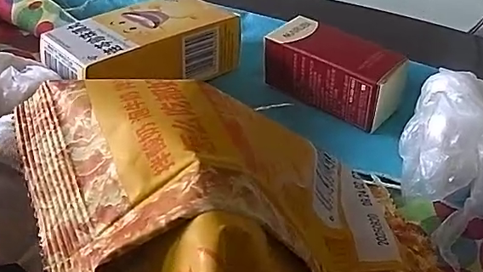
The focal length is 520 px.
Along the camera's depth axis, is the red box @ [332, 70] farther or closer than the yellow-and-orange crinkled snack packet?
farther
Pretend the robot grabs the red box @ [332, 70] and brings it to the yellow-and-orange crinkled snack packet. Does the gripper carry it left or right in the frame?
left
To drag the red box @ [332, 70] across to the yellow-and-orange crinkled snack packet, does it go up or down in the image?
down
